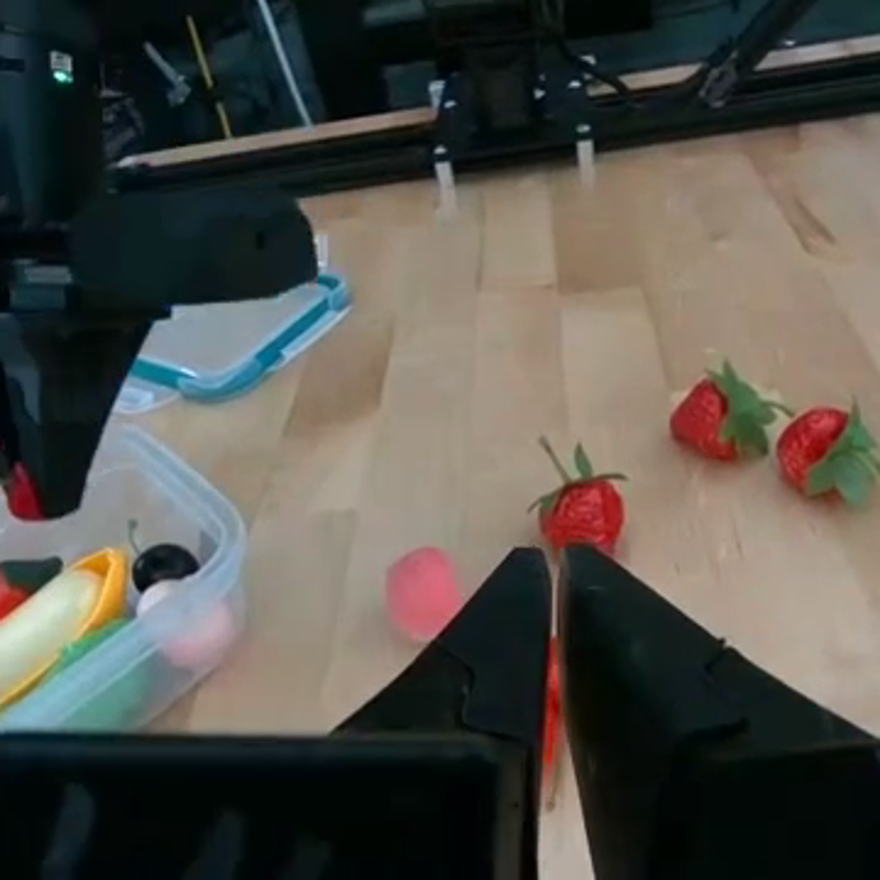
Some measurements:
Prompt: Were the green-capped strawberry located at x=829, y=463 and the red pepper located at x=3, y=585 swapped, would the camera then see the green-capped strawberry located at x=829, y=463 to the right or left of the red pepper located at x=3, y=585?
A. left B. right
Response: A.

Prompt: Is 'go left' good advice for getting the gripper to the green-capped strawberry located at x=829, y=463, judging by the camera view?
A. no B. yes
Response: A.

